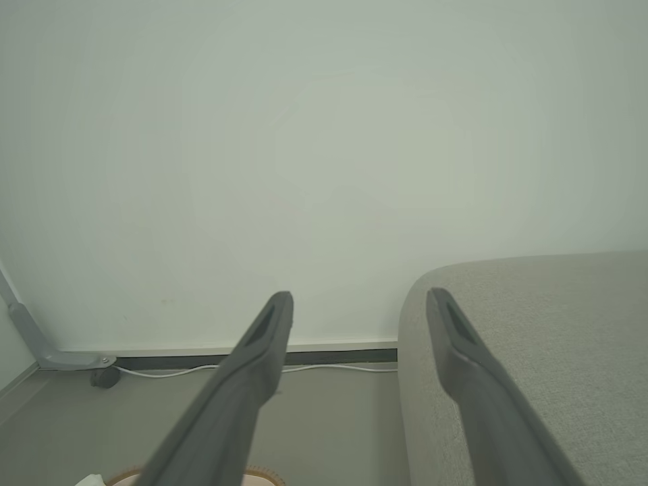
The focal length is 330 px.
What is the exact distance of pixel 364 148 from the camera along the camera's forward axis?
2.208 ft

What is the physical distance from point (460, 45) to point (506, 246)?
0.41 metres

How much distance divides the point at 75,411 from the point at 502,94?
1.20m

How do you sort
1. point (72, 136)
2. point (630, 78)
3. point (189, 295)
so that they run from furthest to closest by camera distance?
point (189, 295) > point (72, 136) > point (630, 78)

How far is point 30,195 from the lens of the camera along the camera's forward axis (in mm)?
794

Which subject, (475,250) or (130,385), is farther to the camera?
(130,385)

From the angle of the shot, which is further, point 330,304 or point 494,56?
point 330,304

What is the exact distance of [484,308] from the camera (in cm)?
42.4

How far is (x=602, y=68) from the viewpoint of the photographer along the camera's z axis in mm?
558

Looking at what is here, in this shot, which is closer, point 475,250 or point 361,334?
point 475,250

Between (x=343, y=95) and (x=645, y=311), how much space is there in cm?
57.2

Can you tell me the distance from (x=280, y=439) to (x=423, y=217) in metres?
0.56

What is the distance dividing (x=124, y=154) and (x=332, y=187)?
434 mm

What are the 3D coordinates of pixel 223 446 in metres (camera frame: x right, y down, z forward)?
(-0.020, 0.040, 0.064)

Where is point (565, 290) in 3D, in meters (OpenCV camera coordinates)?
(0.325, 0.063, 0.416)

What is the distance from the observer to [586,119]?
0.59m

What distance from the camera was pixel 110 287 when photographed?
0.88 metres

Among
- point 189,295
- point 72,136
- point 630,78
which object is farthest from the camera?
point 189,295

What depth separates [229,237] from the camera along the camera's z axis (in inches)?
30.87

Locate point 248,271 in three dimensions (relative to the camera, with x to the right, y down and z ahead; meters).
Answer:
(-0.181, 0.069, 0.816)

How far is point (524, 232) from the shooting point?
2.292ft

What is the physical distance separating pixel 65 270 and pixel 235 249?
0.44 m

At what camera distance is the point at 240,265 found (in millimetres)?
810
